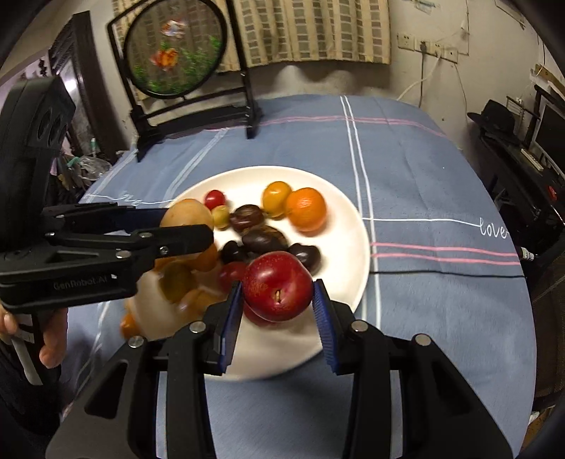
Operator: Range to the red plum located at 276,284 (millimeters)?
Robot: 104
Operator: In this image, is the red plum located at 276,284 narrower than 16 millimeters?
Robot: Nope.
